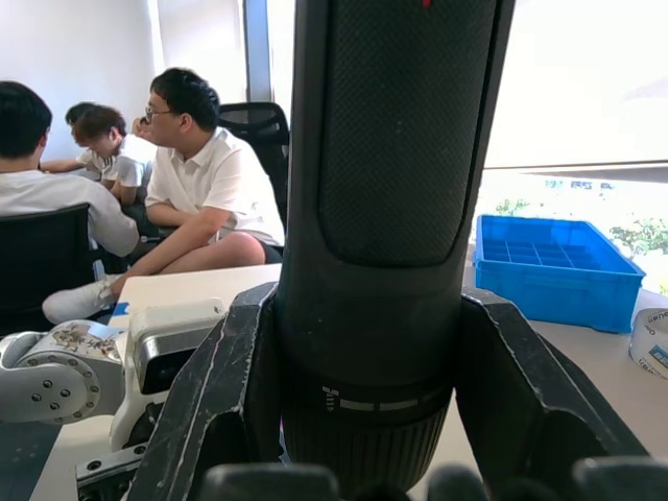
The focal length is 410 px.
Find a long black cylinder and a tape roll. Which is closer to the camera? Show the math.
Long black cylinder: at (398, 77), depth: about 5.7 cm
Tape roll: at (648, 350), depth: about 42.3 cm
Comparison: 5.7 < 42.3
Closer: long black cylinder
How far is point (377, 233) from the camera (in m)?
0.064
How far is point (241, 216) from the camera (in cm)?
129.5
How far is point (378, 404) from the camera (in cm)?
7.5
